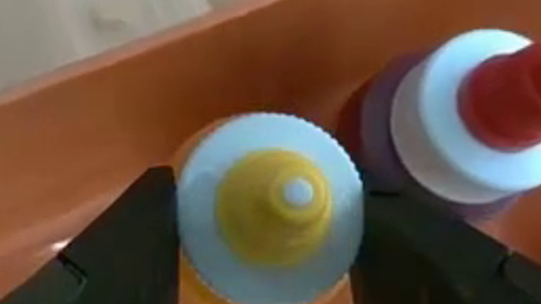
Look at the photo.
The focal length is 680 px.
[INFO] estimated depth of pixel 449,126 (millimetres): 111
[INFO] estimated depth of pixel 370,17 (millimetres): 152
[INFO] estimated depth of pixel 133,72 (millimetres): 128
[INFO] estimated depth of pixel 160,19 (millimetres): 206
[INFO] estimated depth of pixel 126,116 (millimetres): 148
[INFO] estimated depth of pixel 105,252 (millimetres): 76
